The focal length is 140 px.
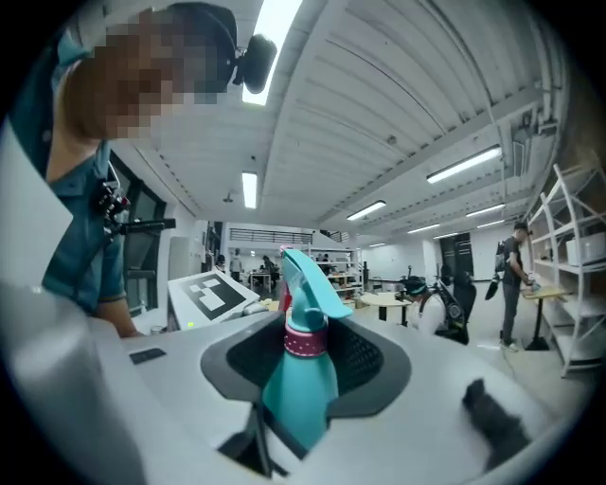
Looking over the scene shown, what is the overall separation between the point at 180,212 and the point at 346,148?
145.07 inches

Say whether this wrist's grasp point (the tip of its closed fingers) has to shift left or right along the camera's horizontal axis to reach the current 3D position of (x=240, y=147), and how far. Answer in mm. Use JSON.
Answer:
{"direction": "left", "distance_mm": 920}

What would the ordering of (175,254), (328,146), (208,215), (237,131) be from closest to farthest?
(237,131) < (328,146) < (175,254) < (208,215)

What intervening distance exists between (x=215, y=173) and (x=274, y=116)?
62.07 inches

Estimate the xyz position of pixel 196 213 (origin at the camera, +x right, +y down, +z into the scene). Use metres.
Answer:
(-3.094, -0.837, 3.390)

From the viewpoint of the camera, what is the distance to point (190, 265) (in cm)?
248.1

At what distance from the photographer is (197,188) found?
254.5 cm

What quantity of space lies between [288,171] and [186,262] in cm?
265.6

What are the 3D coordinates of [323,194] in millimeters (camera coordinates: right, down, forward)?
(387, -1111, 3141)

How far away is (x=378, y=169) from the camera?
2149 millimetres

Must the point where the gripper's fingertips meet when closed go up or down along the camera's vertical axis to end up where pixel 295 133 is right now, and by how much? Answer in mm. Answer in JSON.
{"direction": "up", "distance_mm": 1426}

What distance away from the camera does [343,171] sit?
91.02 inches

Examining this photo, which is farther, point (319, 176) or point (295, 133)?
point (319, 176)

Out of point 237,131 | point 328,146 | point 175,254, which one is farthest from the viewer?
point 175,254

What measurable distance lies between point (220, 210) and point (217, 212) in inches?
3.92

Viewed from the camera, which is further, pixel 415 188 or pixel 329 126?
pixel 415 188

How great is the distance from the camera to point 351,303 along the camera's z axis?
13.462 feet

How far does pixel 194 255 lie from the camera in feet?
8.857

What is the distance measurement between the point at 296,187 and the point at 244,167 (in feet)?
3.627

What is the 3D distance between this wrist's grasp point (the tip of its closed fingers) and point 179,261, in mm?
3353

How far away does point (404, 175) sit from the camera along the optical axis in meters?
1.950

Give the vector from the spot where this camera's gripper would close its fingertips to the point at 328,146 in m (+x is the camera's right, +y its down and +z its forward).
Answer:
(0.307, -1.396, 1.632)

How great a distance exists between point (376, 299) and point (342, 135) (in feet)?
8.007

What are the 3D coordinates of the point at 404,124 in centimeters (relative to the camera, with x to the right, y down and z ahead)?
(118.5, -143.2, 121.0)

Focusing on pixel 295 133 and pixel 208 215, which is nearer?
pixel 295 133

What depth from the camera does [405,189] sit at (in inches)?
105.84

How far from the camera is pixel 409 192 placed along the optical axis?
109.07 inches
